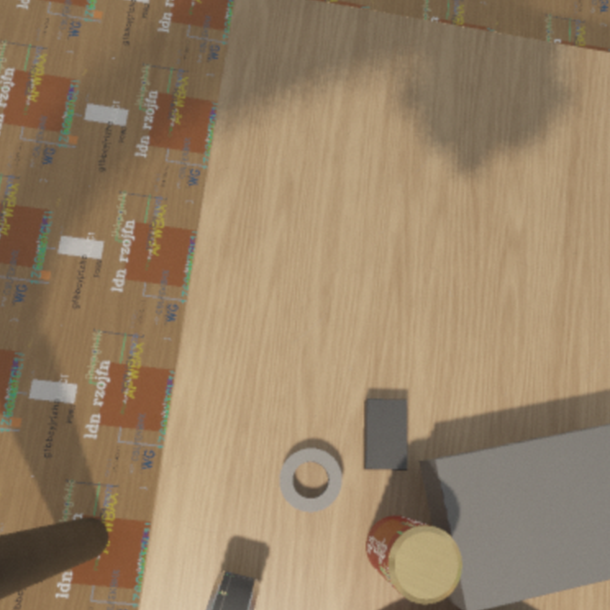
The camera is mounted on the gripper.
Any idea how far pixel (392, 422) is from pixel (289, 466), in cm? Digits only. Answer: 9.9
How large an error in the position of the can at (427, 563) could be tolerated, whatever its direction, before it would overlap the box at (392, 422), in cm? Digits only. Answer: 4.0
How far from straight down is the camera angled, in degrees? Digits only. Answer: 15
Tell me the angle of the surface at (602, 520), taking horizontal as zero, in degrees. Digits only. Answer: 0
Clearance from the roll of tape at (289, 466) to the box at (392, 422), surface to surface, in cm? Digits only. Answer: 2.1
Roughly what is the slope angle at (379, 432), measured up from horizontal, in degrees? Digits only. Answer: 0
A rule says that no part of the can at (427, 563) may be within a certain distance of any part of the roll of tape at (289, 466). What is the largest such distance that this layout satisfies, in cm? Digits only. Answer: 4.2
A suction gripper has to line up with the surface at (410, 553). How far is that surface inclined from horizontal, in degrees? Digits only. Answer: 0
